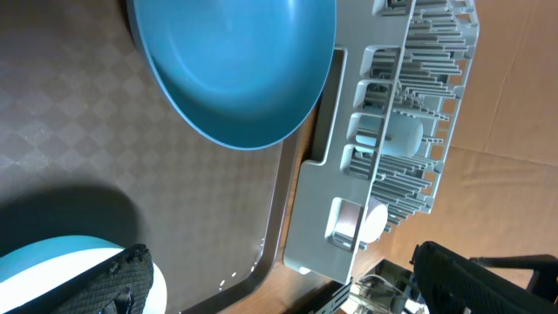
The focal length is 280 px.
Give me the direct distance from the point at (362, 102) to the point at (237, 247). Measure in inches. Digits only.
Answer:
9.1
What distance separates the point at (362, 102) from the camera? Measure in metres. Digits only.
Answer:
0.350
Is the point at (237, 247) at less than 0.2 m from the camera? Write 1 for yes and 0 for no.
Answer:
0
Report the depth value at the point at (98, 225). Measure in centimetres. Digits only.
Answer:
20.4
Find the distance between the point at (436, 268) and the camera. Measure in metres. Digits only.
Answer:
0.084
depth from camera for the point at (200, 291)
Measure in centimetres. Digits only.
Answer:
30.1
